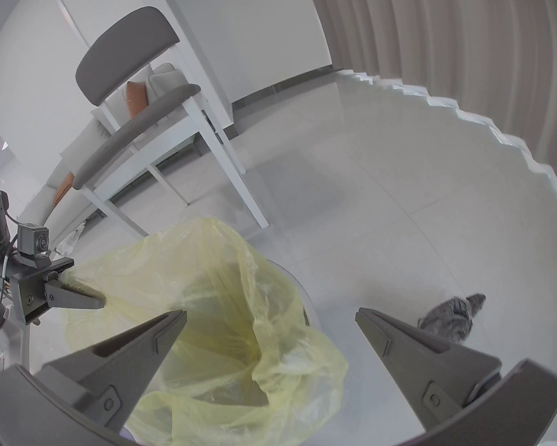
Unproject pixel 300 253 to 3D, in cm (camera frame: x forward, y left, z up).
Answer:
(50.0, -6.0, -8.3)

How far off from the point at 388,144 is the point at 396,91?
70.2 centimetres

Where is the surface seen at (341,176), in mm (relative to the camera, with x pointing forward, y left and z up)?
(625, -222, 163)

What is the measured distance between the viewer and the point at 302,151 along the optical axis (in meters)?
0.80

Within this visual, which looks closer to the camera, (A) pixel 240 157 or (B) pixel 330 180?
(B) pixel 330 180

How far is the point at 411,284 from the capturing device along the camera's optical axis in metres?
0.35

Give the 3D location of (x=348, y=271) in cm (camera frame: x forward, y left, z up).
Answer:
(42.5, -17.0, -11.6)

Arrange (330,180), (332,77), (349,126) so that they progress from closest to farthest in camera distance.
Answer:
(330,180) → (349,126) → (332,77)

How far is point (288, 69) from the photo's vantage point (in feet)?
4.83

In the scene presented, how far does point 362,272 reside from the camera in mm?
411

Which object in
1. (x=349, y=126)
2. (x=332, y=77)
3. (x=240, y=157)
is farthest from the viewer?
(x=332, y=77)

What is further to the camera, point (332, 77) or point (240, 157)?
point (332, 77)

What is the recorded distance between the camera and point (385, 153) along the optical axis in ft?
2.05

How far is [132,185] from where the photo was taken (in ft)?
4.92

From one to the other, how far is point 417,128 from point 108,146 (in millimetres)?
1068

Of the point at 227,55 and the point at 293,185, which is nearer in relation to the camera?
the point at 293,185

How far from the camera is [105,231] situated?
44.18 inches

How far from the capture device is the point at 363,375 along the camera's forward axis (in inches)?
11.04

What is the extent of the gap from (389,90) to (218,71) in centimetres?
143.8

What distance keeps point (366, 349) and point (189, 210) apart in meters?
0.86

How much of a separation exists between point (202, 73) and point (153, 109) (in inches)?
36.33

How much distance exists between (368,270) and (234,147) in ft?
3.36

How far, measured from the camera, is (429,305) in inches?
12.19
